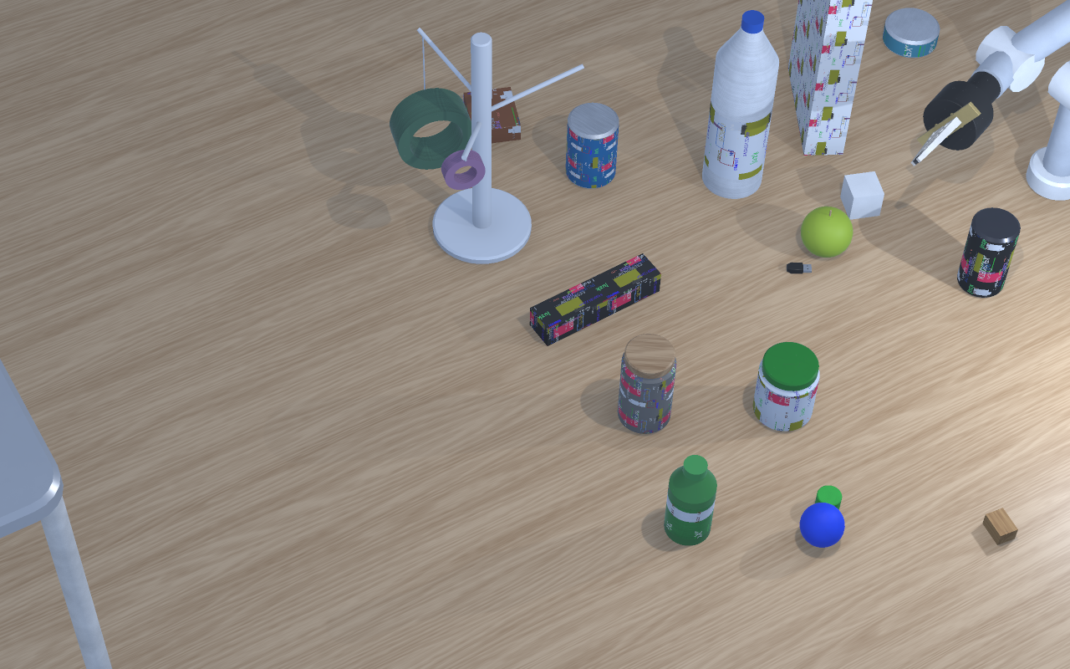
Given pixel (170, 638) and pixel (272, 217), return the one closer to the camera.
pixel (170, 638)
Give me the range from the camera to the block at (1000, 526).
around 2.55 metres
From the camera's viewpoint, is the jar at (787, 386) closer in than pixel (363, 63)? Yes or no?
yes
